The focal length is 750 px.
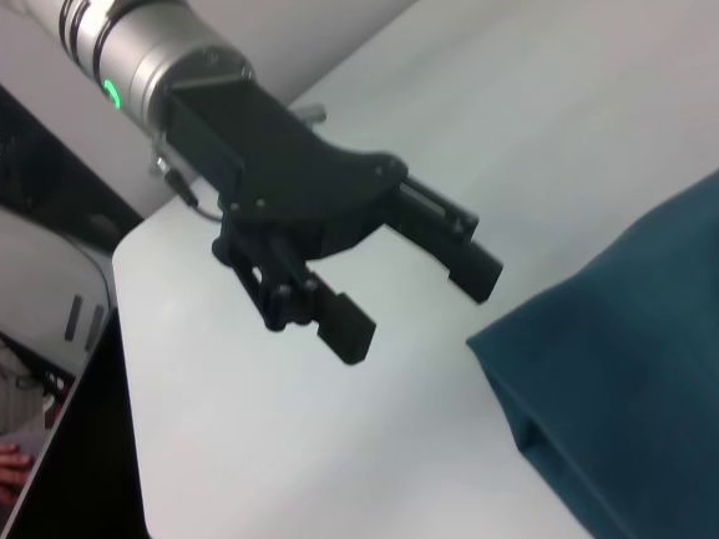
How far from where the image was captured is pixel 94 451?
2.141 feet

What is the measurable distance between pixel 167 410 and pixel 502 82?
14.09 inches

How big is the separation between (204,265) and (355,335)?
0.43 meters

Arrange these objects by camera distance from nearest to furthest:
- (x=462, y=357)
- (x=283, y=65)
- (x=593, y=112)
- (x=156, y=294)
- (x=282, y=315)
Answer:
(x=282, y=315) < (x=462, y=357) < (x=593, y=112) < (x=156, y=294) < (x=283, y=65)

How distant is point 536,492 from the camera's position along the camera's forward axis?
0.35m

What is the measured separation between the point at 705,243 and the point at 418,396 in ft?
0.62

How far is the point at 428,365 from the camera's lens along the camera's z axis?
17.45 inches

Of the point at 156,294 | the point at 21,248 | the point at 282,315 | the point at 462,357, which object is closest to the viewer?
the point at 282,315

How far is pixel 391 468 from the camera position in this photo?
16.12 inches

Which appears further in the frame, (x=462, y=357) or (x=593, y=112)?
(x=593, y=112)

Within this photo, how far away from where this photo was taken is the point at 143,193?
809 millimetres

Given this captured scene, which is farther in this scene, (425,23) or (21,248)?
(21,248)

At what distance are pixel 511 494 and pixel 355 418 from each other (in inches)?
4.61

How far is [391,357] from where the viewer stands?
464 millimetres

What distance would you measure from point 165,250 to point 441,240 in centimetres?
48.0

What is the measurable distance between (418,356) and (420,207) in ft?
0.54

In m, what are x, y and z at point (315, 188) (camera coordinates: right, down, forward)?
(-0.017, -0.031, 0.290)

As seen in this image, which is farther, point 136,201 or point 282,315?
point 136,201

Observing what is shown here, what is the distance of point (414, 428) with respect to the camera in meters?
0.42

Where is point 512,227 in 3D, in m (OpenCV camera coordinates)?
(0.097, -0.027, 0.478)

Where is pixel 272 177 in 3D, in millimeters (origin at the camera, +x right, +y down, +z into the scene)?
(-33, -35, 289)

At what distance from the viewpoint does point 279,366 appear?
0.52 meters

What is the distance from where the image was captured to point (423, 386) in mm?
434
